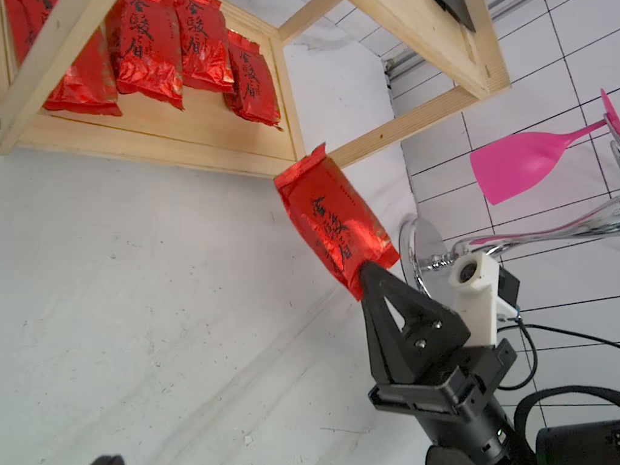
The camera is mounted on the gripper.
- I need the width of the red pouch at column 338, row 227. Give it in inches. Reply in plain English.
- The red pouch at column 338, row 227 has a width of 2.1 in.
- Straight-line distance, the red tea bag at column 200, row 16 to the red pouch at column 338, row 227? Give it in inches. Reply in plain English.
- Straight-line distance, the red tea bag at column 200, row 16 to the red pouch at column 338, row 227: 8.4 in.
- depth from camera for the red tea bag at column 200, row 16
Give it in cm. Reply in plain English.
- From where the picture was taken, the red tea bag at column 200, row 16 is about 35.6 cm away.
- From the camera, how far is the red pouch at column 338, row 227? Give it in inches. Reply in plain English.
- From the viewpoint of this photo, the red pouch at column 338, row 227 is 11.3 in away.
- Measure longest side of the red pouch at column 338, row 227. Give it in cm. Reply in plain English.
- Along its longest axis, the red pouch at column 338, row 227 measures 8.1 cm.
